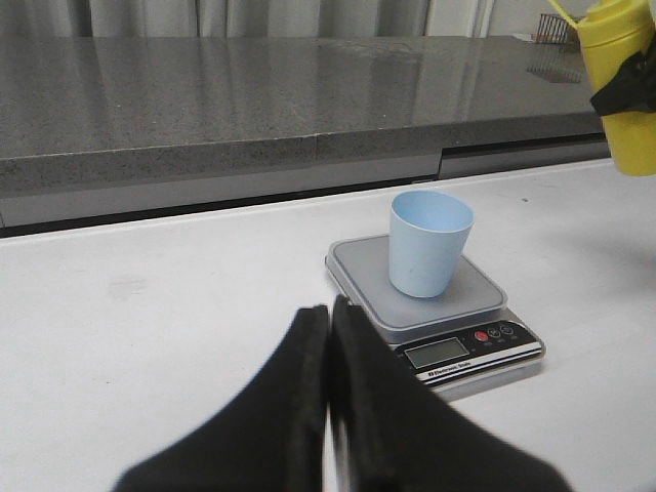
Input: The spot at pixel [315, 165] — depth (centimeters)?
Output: ~68 centimeters
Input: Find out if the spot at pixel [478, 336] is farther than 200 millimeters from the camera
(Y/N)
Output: Y
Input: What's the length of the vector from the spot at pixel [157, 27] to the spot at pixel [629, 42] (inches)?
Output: ~36 inches
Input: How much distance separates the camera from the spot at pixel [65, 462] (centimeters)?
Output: ~35 centimeters
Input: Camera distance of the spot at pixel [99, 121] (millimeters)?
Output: ~630 millimeters
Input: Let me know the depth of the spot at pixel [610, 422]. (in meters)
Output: ~0.41 meters
